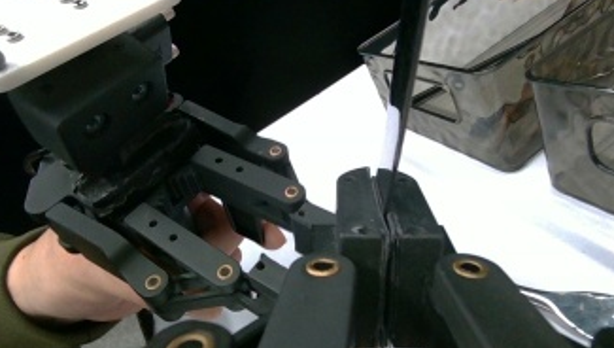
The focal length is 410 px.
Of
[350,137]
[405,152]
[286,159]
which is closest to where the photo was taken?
[286,159]

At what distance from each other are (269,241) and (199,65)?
0.908 m

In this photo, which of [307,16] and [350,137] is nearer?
[350,137]

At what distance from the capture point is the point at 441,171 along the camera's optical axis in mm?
296

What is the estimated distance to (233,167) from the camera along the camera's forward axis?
0.161 meters

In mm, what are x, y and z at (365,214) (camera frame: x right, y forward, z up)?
(12, 86, -8)

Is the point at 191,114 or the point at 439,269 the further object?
the point at 191,114

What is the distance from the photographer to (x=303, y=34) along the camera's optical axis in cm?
107.8

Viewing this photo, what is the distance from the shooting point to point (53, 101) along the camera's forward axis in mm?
128

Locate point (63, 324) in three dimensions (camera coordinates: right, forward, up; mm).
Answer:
(-136, 238, -84)

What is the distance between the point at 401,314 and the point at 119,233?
11.2 centimetres

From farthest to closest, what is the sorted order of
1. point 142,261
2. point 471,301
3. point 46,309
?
point 46,309
point 142,261
point 471,301

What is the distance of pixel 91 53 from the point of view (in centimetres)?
13.8

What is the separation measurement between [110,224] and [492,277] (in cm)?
13.0

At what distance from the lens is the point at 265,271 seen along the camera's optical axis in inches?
5.08

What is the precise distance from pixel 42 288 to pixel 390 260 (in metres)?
0.205

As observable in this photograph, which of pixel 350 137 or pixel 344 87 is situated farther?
pixel 344 87

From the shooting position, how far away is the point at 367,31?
44.88 inches

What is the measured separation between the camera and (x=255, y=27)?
1030 mm

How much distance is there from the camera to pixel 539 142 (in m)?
0.256

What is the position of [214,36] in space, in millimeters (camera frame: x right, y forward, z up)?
(-223, 1006, 333)

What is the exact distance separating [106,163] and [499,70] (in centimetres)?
20.0

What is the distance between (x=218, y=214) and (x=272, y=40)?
0.932 m
